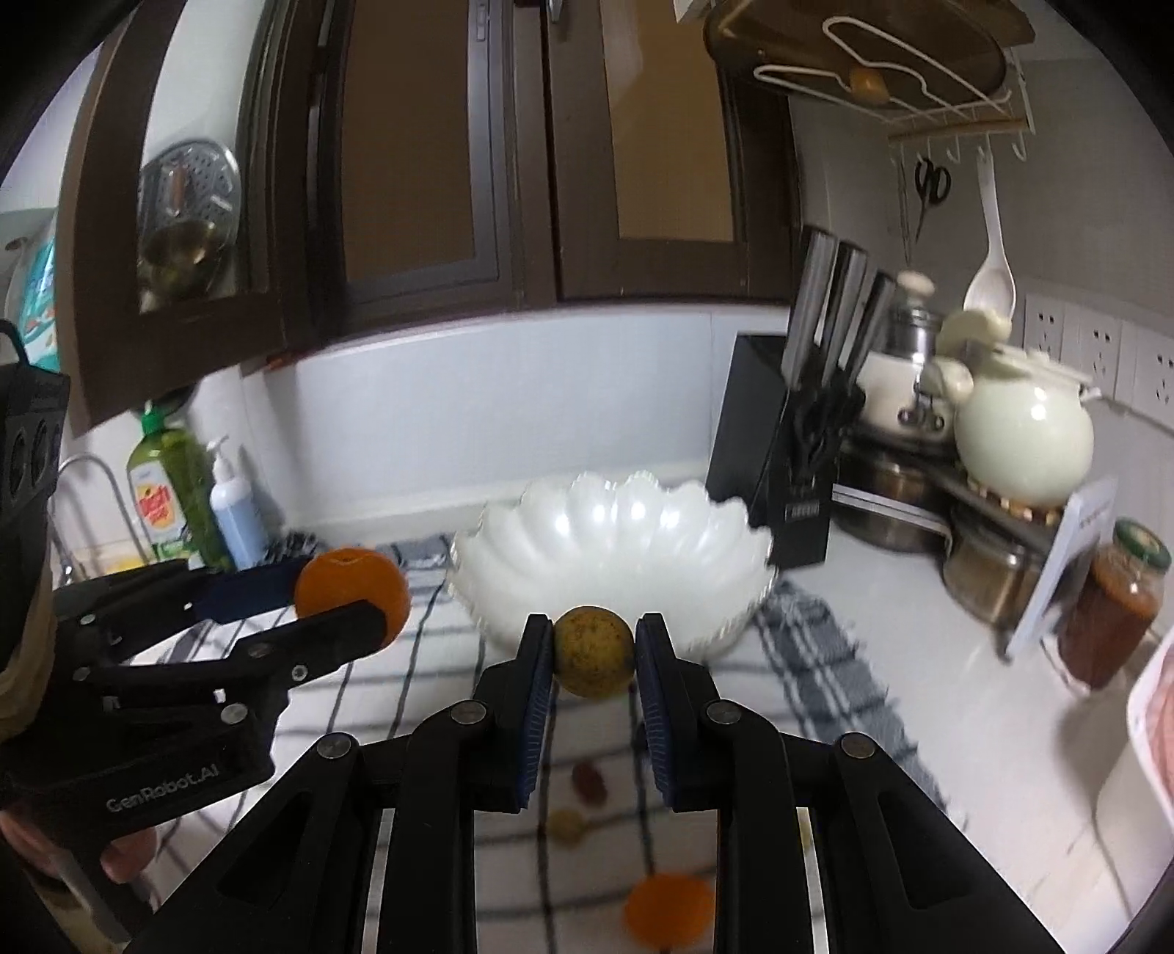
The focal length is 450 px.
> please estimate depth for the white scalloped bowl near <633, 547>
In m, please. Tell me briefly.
Roughly 0.484 m.
